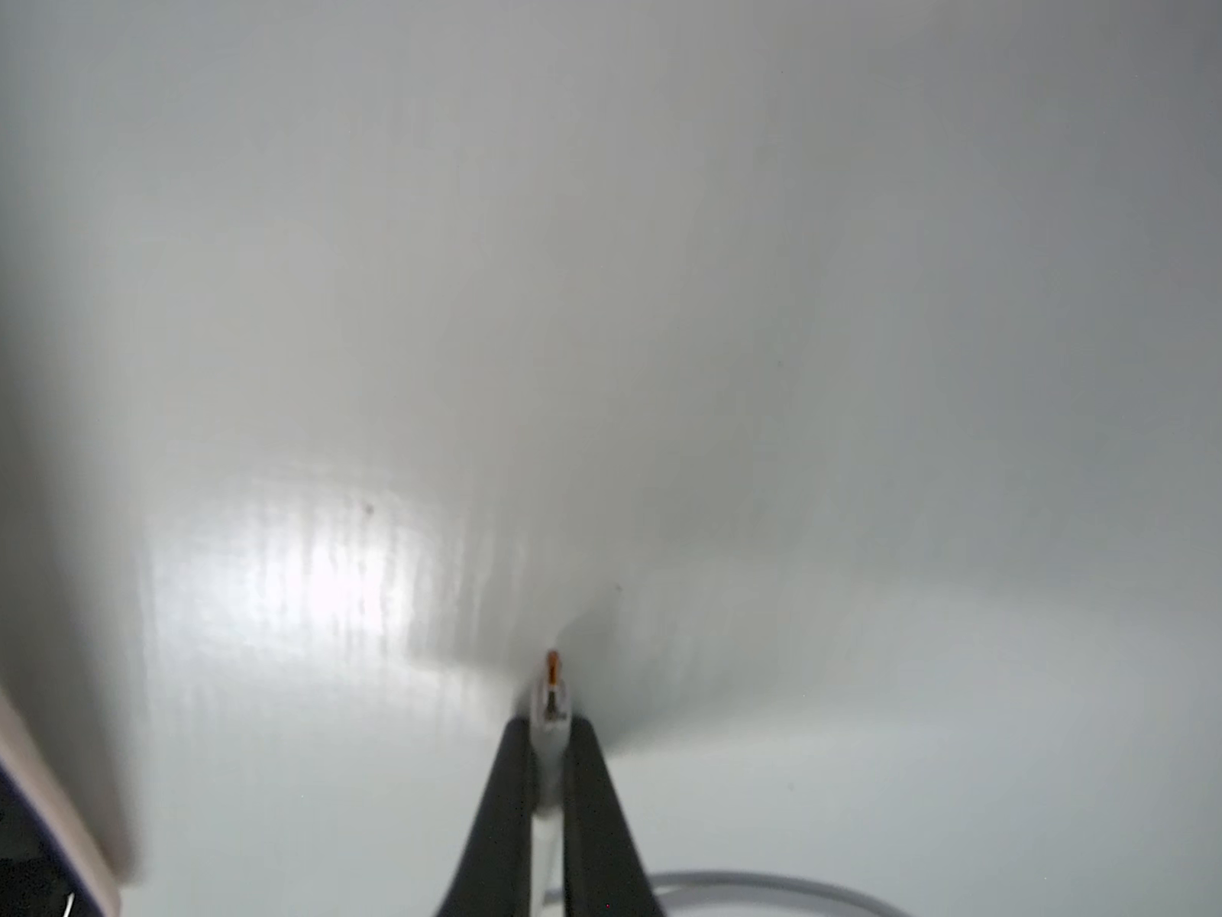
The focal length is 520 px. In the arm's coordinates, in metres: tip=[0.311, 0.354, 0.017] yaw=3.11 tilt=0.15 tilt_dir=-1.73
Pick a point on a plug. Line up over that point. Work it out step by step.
Plug: pixel (552, 691)
Spot straight below the gripper: (548, 736)
Gap right in the picture ≈ 0.001 m
Gap up in the picture ≈ 0.013 m
Picture right, in the arm's axes = (cos(yaw), sin(yaw)) = (cos(3.11), sin(3.11)) = (-1.000, 0.032)
Picture up, in the arm's axes = (-sin(yaw), cos(yaw)) = (-0.032, -1.000)
Move = gap right × picture right + gap up × picture up = 0.001 × (-1.000, 0.032) + 0.013 × (-0.032, -1.000) = (-0.001, -0.013) m
New position = tip + move = (0.311, 0.354) + (-0.001, -0.013) = (0.310, 0.341) m
Distance to move = √((-0.001)² + (-0.013)²) = 0.013 m
Lined up already (within 0.02 m)? 0.013 < 0.02, so yes
